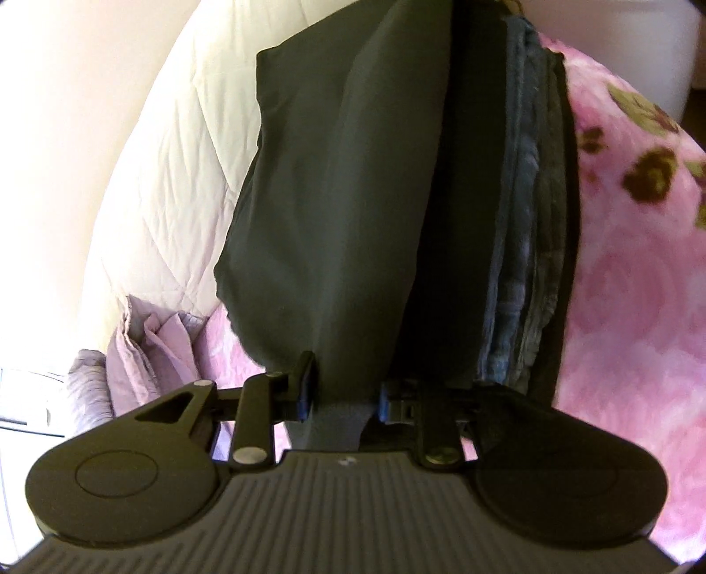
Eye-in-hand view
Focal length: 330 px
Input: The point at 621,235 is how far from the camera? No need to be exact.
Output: 7 inches.
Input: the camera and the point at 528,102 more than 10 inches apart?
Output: No.
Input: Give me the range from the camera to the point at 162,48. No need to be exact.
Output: 15 inches.
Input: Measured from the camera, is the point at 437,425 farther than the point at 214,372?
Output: No.
